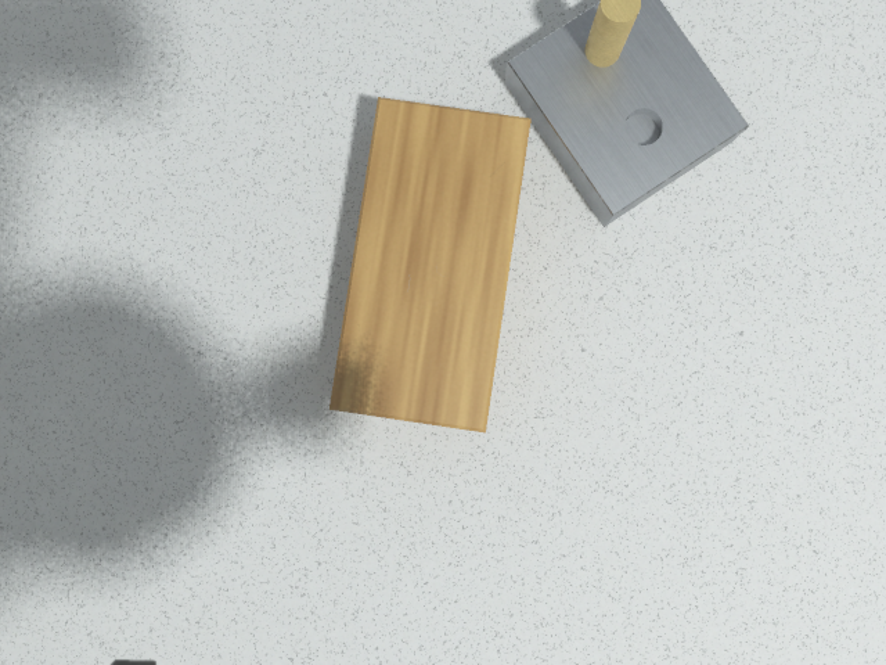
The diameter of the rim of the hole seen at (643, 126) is 1.4 centimetres.
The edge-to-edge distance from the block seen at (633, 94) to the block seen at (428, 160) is 0.7 centimetres.
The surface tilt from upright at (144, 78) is 90 deg.
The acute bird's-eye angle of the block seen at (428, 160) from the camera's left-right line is 82 deg.
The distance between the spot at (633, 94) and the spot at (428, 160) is 8.1 centimetres.
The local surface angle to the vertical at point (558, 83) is 90 deg.
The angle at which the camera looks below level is 86 deg.
